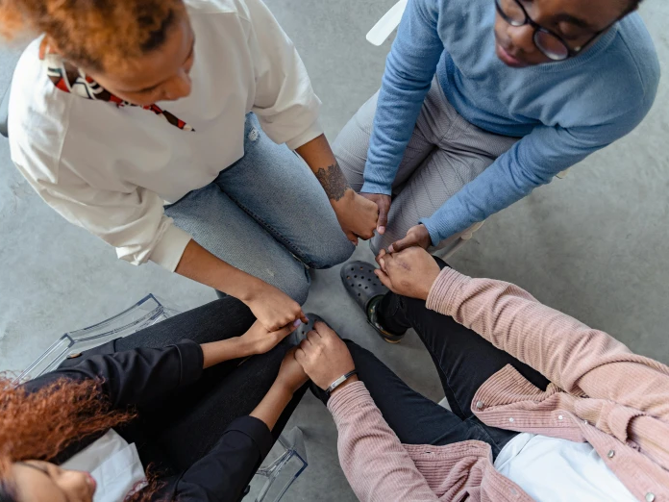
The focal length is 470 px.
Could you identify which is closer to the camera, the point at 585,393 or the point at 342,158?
the point at 585,393

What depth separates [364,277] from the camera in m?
1.43

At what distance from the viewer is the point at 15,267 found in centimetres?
150

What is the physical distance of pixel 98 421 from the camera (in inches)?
32.8

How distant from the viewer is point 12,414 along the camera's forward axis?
28.3 inches

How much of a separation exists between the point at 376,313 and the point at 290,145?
58 cm

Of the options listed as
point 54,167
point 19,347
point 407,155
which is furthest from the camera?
point 19,347

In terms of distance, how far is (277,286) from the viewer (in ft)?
3.85

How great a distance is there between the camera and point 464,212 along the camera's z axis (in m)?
1.08

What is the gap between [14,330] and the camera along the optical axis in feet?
4.79

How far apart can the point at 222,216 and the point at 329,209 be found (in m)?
0.28

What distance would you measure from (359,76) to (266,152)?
2.32ft

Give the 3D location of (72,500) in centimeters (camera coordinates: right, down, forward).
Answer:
(-37, 35, 66)

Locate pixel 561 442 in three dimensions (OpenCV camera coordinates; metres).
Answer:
(0.42, 0.35, 0.85)

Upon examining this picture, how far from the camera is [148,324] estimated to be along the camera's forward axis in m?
1.24

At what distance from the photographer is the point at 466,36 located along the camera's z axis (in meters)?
0.88

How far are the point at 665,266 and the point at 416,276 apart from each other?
1013 millimetres

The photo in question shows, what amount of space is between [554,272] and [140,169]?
4.23 feet

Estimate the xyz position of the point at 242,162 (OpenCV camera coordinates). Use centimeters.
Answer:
(-22, -21, 110)

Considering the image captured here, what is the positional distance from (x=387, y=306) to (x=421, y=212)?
0.95ft

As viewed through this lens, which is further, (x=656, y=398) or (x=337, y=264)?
(x=337, y=264)

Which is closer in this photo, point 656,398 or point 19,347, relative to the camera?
point 656,398

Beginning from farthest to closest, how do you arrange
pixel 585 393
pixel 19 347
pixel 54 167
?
pixel 19 347 → pixel 585 393 → pixel 54 167
